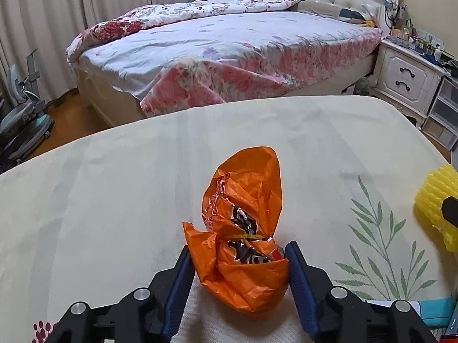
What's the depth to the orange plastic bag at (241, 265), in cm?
Roughly 10.1 centimetres.
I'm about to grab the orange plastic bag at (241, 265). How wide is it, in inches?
Roughly 1.8 inches.
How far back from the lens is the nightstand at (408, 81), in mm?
1147 millimetres from the camera.
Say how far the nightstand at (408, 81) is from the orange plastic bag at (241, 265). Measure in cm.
Close to 183.7 centimetres.
